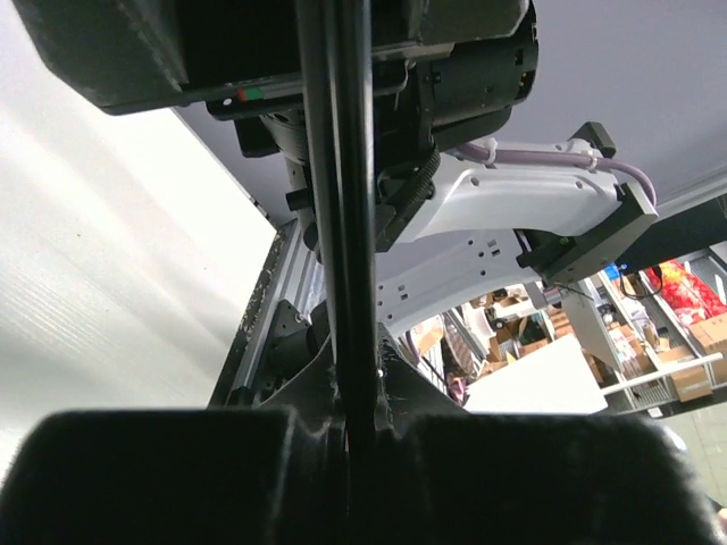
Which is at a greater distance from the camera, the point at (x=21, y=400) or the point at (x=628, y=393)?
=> It would be the point at (x=628, y=393).
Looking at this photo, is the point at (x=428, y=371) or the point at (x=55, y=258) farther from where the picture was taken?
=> It would be the point at (x=428, y=371).
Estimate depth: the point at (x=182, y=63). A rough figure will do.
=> 0.10 m, roughly.
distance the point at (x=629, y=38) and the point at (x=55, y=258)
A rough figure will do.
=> About 0.75 m.
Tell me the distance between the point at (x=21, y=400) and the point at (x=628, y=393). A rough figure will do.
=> Best guess: 4.63 m.
